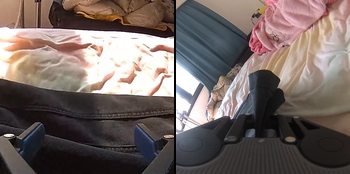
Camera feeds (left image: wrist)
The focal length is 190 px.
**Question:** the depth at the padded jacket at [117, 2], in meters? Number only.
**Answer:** 1.098

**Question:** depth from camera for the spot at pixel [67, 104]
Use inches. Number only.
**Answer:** 10.8

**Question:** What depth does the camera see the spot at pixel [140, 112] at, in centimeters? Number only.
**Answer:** 27.2

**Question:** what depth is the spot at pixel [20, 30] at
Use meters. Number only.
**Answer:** 0.410

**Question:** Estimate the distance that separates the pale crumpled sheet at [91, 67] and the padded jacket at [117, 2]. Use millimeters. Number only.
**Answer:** 881

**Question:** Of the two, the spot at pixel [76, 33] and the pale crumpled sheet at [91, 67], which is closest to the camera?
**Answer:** pale crumpled sheet at [91, 67]

